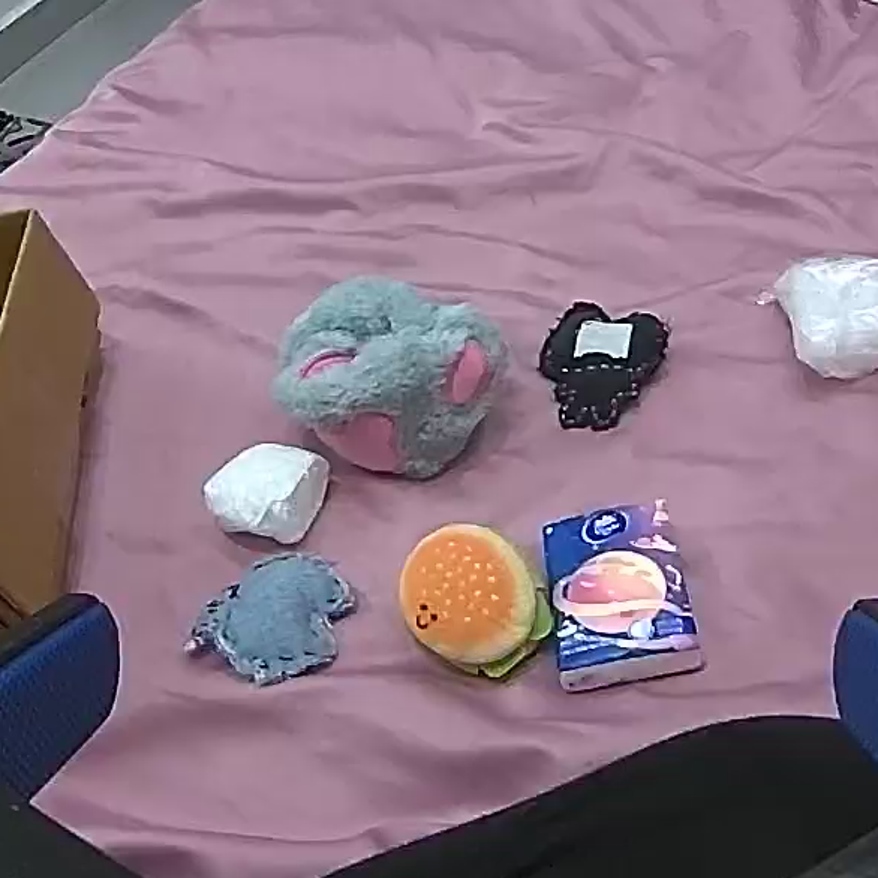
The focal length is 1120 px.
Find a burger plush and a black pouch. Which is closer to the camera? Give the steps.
Burger plush: at (471, 598), depth ≈ 39.8 cm
Black pouch: at (604, 361), depth ≈ 48.6 cm
Depths: 39.8 < 48.6
Closer to the camera: burger plush
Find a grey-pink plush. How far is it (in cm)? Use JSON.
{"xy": [394, 390], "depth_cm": 44.2}
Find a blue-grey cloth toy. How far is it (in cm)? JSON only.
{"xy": [274, 613], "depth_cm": 41.6}
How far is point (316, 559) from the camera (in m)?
0.452
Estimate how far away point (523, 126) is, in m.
0.639
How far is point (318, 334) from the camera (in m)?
0.478
